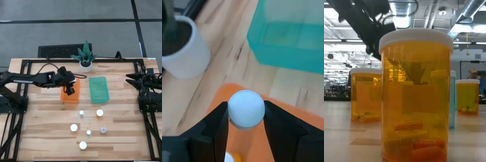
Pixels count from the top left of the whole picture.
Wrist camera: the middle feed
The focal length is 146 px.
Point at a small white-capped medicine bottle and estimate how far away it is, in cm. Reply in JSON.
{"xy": [246, 107], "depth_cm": 9.9}
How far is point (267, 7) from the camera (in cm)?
27.6
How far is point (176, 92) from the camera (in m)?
0.289
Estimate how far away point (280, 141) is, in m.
0.074
